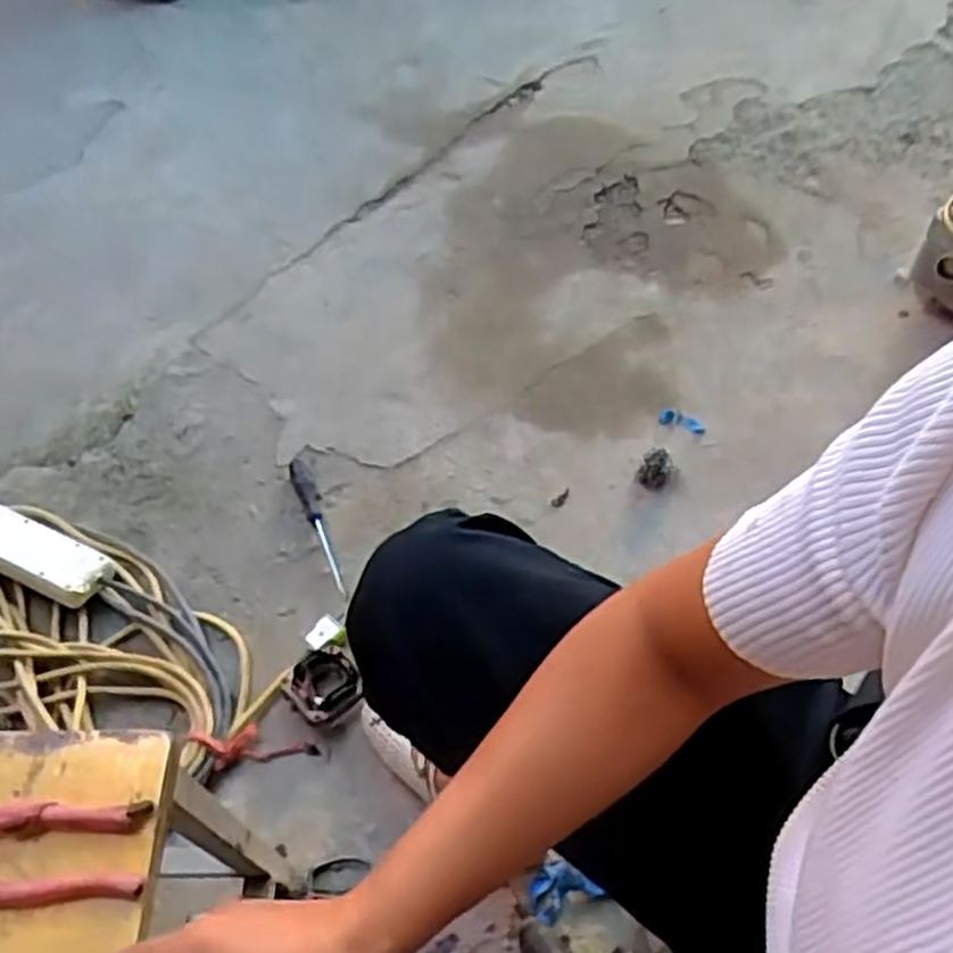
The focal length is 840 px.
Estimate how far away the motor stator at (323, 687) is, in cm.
99.0
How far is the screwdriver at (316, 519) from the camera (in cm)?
111.6
